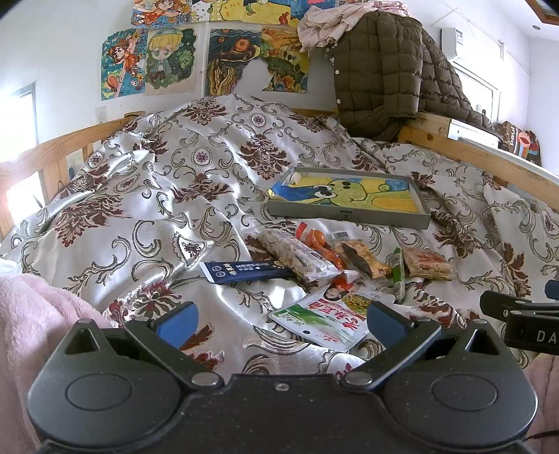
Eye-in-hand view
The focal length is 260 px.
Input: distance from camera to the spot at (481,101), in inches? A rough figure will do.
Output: Maybe 58 in.
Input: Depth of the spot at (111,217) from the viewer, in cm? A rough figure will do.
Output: About 33 cm from the camera.
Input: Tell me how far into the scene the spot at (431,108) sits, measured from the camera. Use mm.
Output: Depth: 825 mm.
